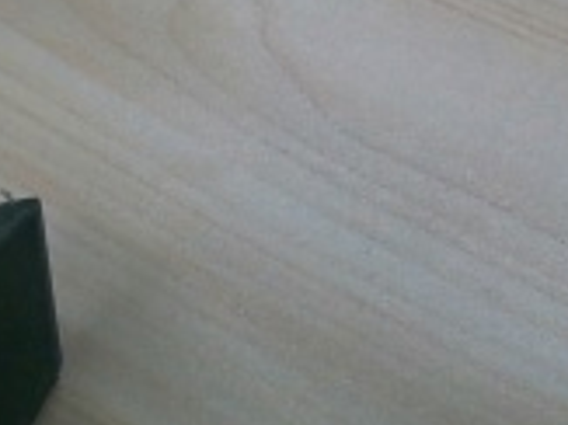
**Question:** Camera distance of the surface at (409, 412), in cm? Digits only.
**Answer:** 9.6

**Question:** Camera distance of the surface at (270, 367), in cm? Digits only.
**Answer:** 10.0

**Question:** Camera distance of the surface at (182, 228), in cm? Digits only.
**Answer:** 10.9

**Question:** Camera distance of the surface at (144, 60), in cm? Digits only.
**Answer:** 12.1

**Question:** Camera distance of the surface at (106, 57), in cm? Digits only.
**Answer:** 12.2

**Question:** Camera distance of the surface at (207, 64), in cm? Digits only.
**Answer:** 12.0

